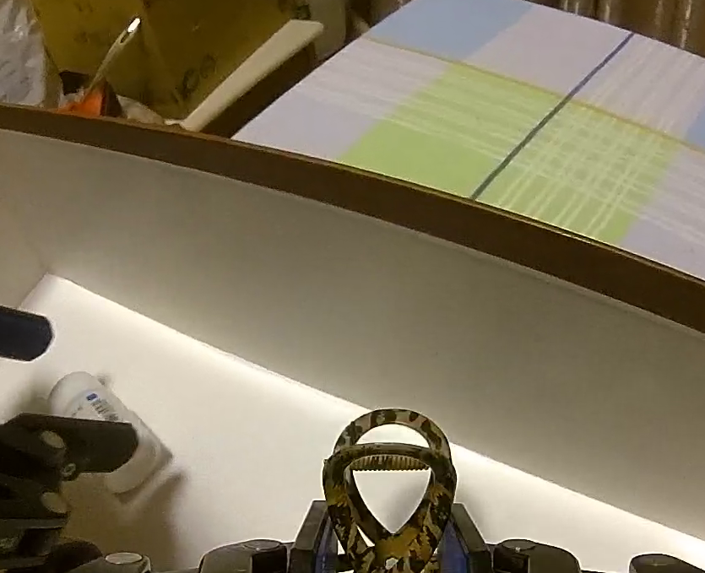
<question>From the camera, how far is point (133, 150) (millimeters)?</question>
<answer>Maybe 177 millimeters.</answer>
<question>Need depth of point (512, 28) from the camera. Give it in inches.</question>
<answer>About 16.1 inches from the camera.</answer>
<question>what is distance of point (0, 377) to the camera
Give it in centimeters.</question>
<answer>Somewhere near 26.9 centimeters.</answer>
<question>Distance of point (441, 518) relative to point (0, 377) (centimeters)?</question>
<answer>Roughly 23.9 centimeters in a straight line.</answer>
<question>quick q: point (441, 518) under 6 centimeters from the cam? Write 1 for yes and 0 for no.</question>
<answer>0</answer>
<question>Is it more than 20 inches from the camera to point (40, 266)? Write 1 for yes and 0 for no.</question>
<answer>0</answer>
